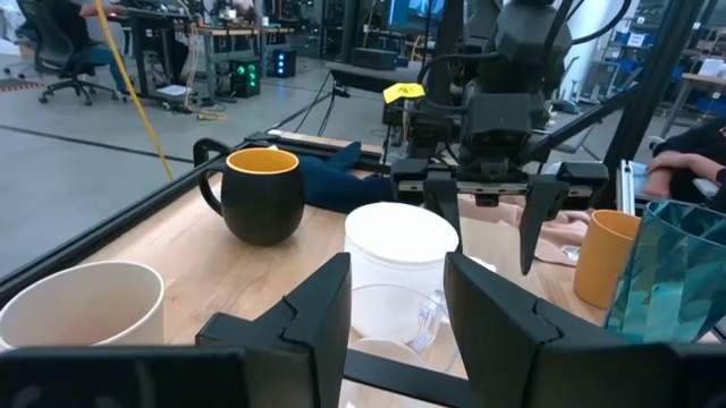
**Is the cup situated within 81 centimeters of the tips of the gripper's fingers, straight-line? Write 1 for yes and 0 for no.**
1

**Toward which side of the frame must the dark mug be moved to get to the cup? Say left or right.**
Right

